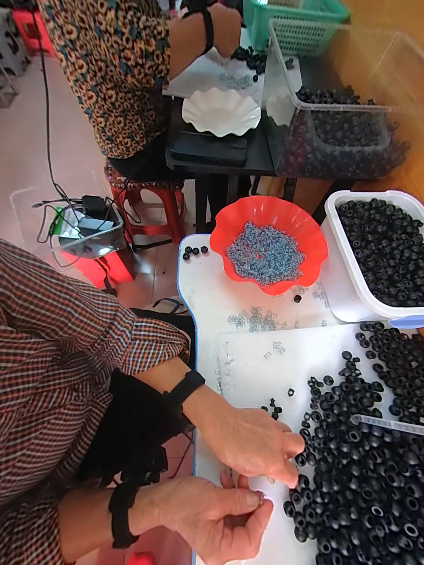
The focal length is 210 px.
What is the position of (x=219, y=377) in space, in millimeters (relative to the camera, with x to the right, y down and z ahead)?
(13, 167, 376)

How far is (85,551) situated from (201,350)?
275 mm

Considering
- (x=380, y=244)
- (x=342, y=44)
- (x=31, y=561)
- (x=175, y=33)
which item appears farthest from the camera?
(x=342, y=44)

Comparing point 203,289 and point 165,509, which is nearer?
point 165,509

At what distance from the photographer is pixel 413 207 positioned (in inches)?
16.35

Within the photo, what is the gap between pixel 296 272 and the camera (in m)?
0.431

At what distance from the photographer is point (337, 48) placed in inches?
25.93

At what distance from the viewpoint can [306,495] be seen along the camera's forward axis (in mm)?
301

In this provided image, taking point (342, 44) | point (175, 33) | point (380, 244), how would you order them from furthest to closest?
point (342, 44) > point (175, 33) > point (380, 244)

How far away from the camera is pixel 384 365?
0.381 m

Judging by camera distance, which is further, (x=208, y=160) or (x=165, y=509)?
(x=208, y=160)

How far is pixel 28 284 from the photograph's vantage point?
22.3 cm

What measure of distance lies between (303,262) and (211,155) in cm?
30.4

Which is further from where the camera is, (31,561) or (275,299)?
(275,299)

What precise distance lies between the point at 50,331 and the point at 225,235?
13.51 inches

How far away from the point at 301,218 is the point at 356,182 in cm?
17.2

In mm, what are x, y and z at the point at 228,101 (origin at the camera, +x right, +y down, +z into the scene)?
(42, -473, 559)

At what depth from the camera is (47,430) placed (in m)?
0.289

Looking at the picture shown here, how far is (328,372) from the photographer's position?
14.82 inches

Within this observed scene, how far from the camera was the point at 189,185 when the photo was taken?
4.007ft

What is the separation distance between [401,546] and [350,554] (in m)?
0.059

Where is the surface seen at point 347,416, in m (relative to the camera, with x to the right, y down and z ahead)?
(0.215, 0.212, 0.341)

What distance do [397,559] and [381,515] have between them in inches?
1.37
